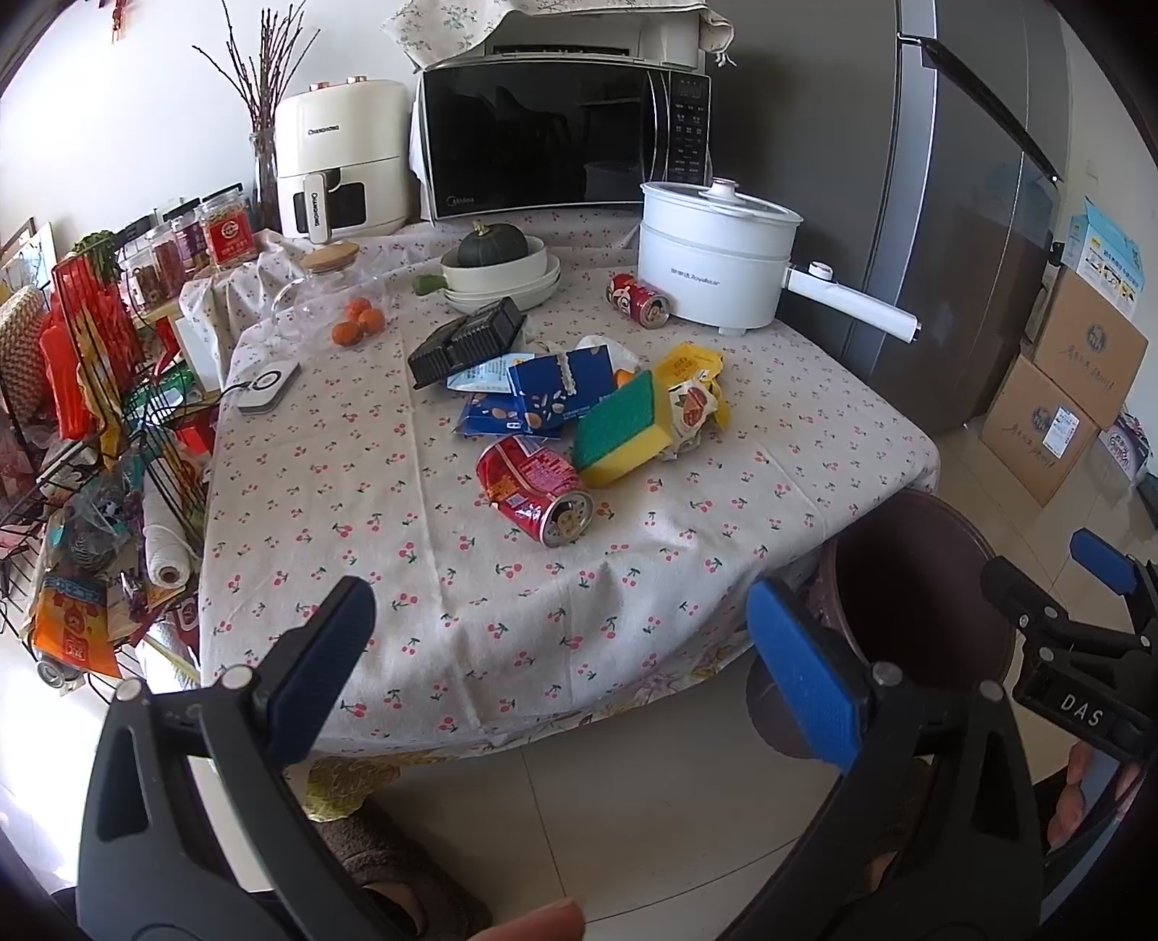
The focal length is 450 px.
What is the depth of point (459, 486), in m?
0.362
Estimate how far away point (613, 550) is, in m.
0.314
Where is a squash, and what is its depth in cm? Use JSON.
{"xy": [500, 243], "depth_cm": 54.9}
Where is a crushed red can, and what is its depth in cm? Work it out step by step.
Position in the image: (528, 481)
Opposite edges: (486, 449), (586, 528)
Size in the image = sqrt((586 - 486)^2 + (528 - 449)^2) = 127 px
True size: about 9.4 cm
Distance from the camera = focal length * true size / size in the image = 450 * 9.4 / 127 = 33.3 cm
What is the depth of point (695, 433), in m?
0.365
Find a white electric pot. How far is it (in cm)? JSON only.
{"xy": [713, 246], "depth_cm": 48.2}
